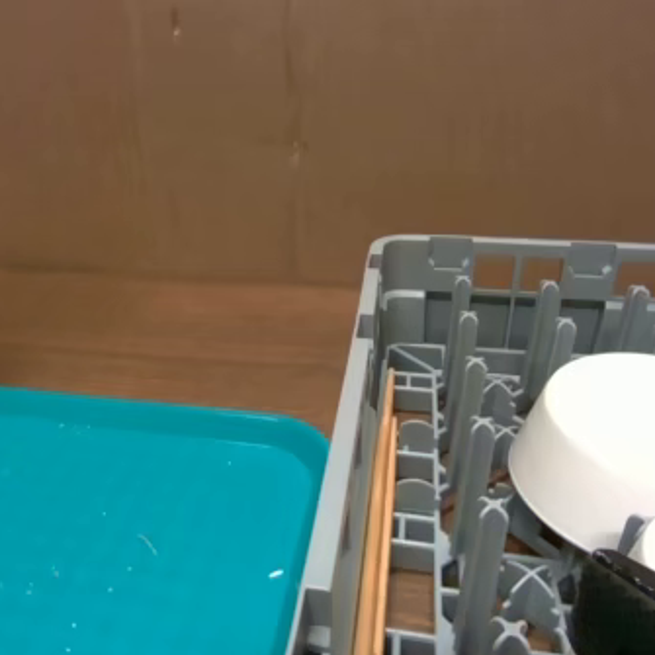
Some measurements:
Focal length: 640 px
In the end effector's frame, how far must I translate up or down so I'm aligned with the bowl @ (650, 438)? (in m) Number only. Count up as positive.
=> -0.068
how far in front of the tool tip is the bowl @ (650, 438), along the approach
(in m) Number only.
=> 0.147
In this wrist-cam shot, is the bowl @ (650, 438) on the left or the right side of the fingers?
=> right
